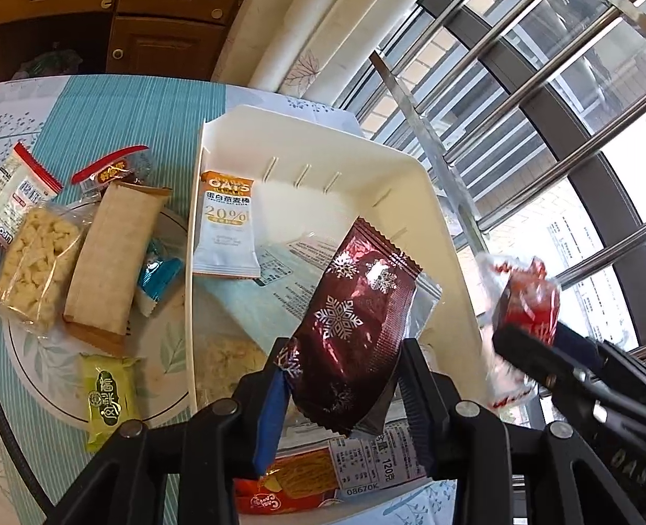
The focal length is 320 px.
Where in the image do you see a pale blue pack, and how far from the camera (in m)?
(272,299), 0.221 m

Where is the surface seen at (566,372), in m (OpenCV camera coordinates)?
(0.105, 0.048, 0.104)

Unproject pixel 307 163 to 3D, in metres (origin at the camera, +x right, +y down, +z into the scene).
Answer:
(-0.017, -0.106, 0.335)

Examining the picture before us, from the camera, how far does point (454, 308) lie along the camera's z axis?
0.964 feet

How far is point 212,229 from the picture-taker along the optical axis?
0.242 m

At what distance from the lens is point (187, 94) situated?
35.3cm

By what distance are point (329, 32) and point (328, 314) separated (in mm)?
397

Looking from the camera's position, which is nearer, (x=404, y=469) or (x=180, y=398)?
(x=404, y=469)

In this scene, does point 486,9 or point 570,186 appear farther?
point 486,9

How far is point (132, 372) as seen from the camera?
0.193m

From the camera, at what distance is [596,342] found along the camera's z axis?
0.451 feet

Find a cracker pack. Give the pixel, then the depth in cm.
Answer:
(293,482), 15.7 cm

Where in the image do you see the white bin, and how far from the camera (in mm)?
[455,289], 296 mm

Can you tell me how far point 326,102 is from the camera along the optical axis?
0.476 m

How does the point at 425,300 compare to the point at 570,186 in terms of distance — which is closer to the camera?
the point at 425,300

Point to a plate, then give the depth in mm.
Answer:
(167,346), 226 mm

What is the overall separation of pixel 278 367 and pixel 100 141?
1.070 ft

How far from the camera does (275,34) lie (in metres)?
0.358

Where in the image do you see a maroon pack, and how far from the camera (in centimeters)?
(355, 326), 11.4 centimeters

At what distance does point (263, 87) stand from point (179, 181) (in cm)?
23.0

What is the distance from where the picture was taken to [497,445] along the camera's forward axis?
0.059 metres

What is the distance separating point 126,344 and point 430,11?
696 mm
